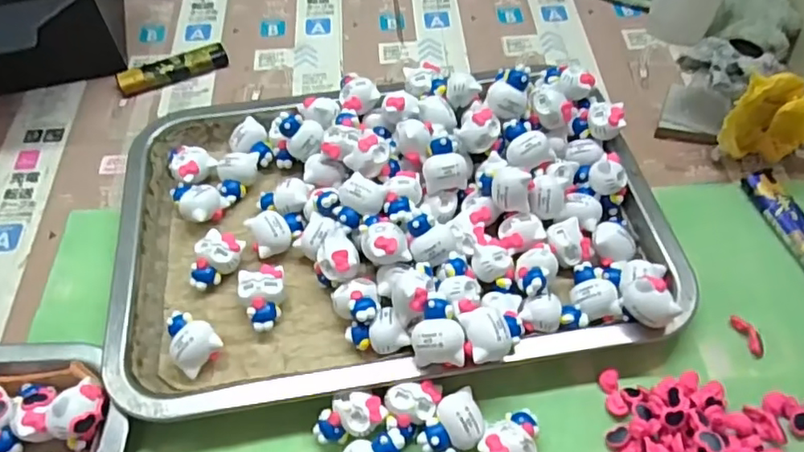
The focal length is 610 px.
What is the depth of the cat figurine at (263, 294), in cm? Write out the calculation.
Endpoints: (262, 264), (262, 332)
Physical size: about 3.7 cm
Apparent size = 332 - 264 = 68 px
Depth = focal length * physical size / apparent size = 610 * 3.7 / 68 = 33.2 cm
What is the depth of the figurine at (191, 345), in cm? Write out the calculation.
Endpoints: (168, 317), (213, 357)
Physical size: about 3.1 cm
Apparent size = sqrt((213 - 168)^2 + (357 - 317)^2) = 60 px
Depth = focal length * physical size / apparent size = 610 * 3.1 / 60 = 31.5 cm
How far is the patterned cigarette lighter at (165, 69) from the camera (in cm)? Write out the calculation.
Endpoints: (117, 86), (227, 53)
Physical size: about 8.5 cm
Apparent size = sqrt((227 - 117)^2 + (86 - 53)^2) = 115 px
Depth = focal length * physical size / apparent size = 610 * 8.5 / 115 = 45.1 cm
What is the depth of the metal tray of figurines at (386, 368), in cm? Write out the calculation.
Endpoints: (99, 373), (696, 276)
Physical size: about 35.3 cm
Apparent size = sqrt((696 - 99)^2 + (373 - 276)^2) = 605 px
Depth = focal length * physical size / apparent size = 610 * 35.3 / 605 = 35.6 cm
